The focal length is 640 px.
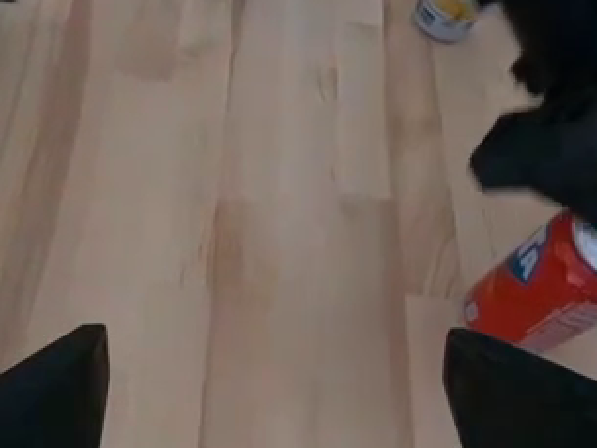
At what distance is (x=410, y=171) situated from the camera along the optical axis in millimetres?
526

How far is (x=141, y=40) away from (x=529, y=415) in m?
0.50

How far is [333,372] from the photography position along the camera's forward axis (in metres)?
0.42

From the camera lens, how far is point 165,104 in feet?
1.64

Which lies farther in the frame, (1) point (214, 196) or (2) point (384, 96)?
(2) point (384, 96)

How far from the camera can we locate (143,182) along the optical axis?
0.46 meters

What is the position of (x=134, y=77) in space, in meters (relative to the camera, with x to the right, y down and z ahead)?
(-0.133, -0.118, 0.506)

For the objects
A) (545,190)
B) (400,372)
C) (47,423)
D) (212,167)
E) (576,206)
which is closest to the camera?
(47,423)

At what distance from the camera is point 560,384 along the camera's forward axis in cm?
8.5

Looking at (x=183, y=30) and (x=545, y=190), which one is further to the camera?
(x=183, y=30)

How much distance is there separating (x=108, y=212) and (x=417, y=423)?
10.00 inches

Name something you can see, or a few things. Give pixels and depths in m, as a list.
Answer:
- red can (560, 282): 0.376 m

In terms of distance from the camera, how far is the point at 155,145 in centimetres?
47.7

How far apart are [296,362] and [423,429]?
0.09 m

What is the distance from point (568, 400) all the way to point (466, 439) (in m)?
0.03

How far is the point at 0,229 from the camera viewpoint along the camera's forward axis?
0.41 meters

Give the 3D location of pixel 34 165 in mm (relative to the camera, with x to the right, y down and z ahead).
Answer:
(-191, -42, 442)

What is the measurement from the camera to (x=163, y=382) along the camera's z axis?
0.39 metres
